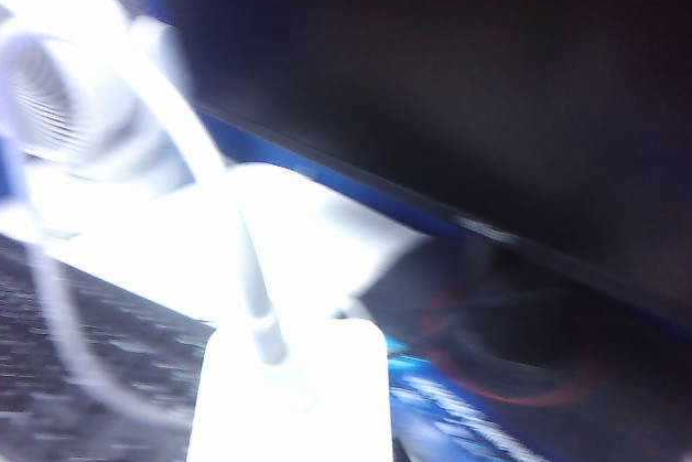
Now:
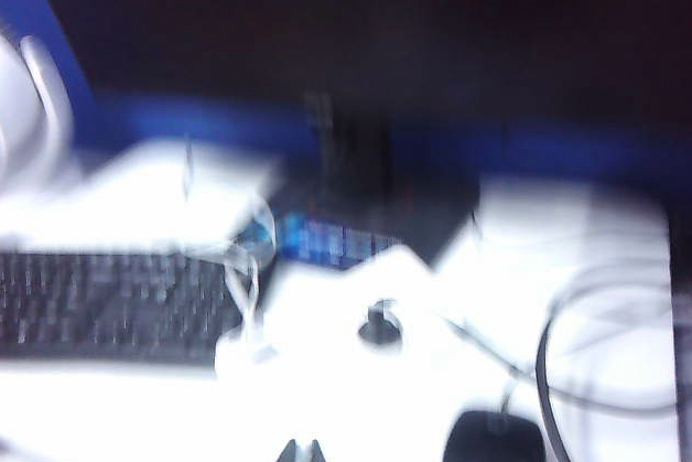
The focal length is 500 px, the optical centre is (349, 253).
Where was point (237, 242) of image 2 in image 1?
hidden
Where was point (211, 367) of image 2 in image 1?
out of view
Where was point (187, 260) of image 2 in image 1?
hidden
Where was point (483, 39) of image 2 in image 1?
out of view
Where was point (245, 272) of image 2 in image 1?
hidden
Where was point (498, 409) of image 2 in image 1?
out of view
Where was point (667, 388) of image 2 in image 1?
out of view
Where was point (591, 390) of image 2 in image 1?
out of view
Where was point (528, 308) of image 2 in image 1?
out of view
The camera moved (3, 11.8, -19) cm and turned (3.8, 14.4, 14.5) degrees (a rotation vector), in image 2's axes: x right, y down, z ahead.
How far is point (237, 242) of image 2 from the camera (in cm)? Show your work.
Match in image 1: hidden, so can't triangulate
Estimated depth: about 56.5 cm
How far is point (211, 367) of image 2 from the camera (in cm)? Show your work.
Match in image 1: out of view, so can't triangulate
Estimated depth: about 41.0 cm
